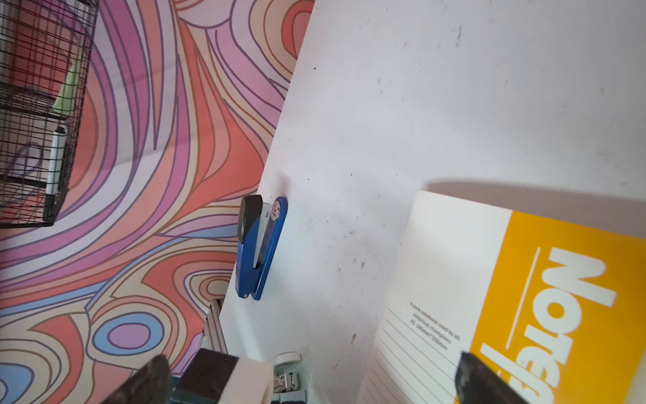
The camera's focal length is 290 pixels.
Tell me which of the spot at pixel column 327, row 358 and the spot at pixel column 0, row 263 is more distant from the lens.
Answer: the spot at pixel column 0, row 263
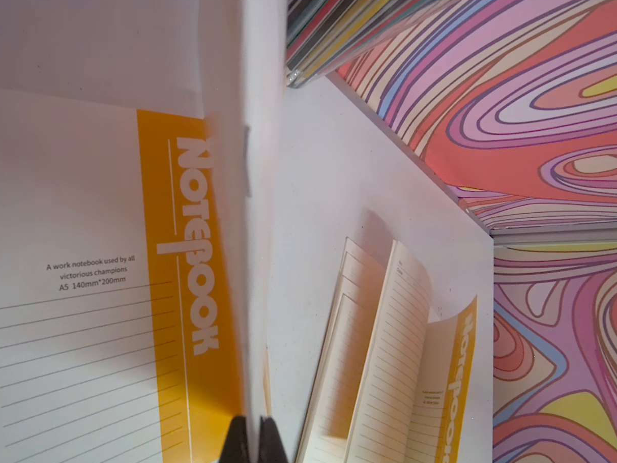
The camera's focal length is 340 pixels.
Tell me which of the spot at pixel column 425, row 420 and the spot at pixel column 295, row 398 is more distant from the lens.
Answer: the spot at pixel column 425, row 420
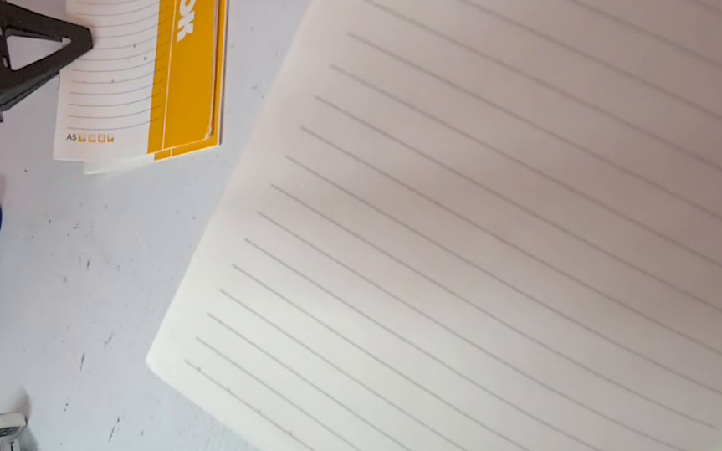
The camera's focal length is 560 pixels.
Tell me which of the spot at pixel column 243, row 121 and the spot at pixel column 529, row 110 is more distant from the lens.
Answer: the spot at pixel column 243, row 121
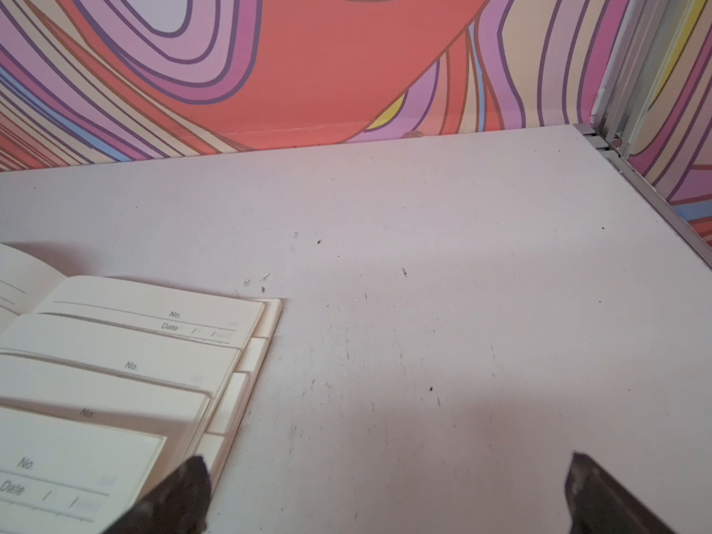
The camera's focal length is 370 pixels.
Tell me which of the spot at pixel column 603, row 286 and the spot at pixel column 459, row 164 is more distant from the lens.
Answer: the spot at pixel column 459, row 164
